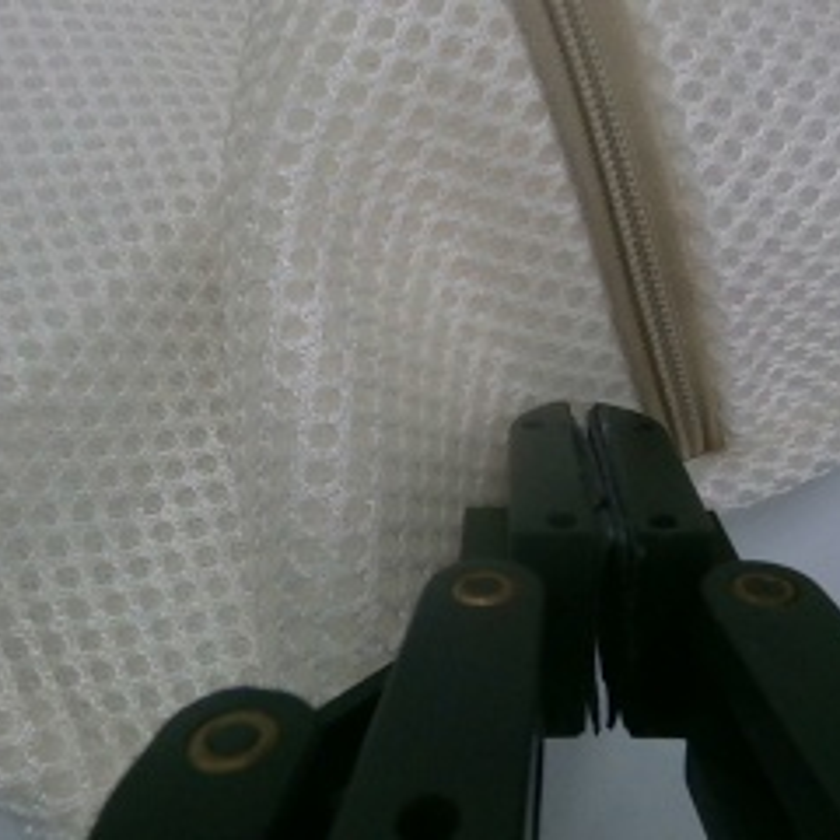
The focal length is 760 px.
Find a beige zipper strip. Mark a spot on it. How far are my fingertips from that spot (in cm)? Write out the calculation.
Where the fingertips would meet: pixel (572, 470), depth ≈ 11.4 cm
Beige zipper strip: pixel (582, 47), depth ≈ 9.2 cm
Forward = object depth − fingertip depth = 9.2 − 11.4 = -2.2 cm
Right of the fingertips ≈ 0.0 cm
Down from the fingertips ≈ -5.3 cm
Straight-line distance = √(forward² + right² + down²) = √((-2.2)² + 0.0² + (-5.3)²) = 5.7 cm
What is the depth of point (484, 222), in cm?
9.8
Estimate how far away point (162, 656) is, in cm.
9.6
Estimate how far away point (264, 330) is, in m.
0.091
